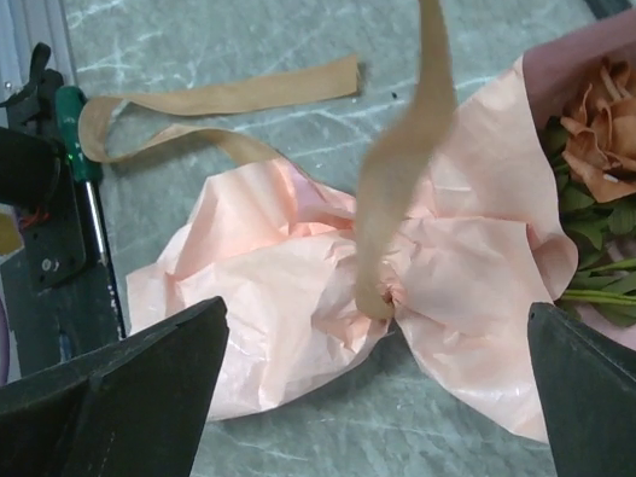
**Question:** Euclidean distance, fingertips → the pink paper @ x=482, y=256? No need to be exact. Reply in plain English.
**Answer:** It's 12 cm.

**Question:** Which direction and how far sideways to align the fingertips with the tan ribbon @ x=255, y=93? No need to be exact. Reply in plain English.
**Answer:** 10 cm left, more or less.

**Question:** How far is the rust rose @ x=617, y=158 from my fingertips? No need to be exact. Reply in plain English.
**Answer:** It measures 13 cm.

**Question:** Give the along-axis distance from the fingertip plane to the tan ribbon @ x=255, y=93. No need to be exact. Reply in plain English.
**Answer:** The tan ribbon @ x=255, y=93 is 26 cm ahead.

